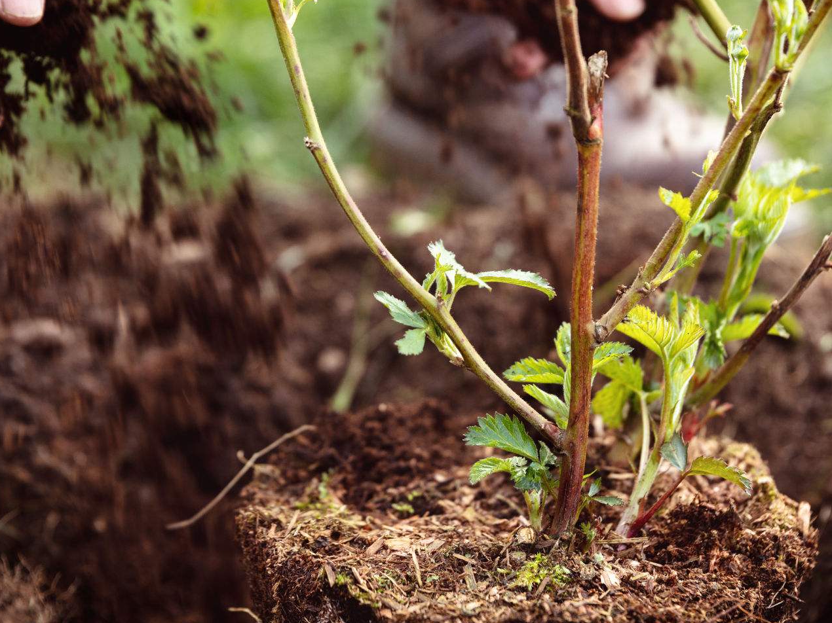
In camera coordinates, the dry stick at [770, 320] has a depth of 10.9 in.
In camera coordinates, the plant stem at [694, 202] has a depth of 9.5 in.
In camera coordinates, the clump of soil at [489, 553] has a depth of 10.7 in.
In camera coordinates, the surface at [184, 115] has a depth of 14.9 in.
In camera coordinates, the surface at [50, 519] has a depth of 15.6 in.
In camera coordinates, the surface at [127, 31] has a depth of 14.2 in.
